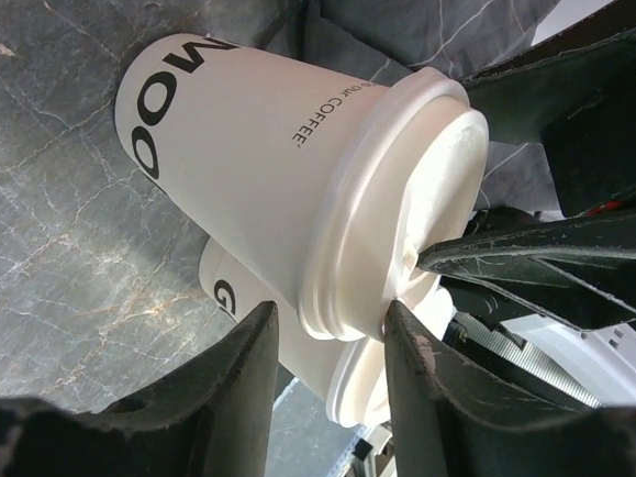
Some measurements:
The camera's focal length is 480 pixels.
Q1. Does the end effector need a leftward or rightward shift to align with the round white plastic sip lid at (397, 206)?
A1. Right.

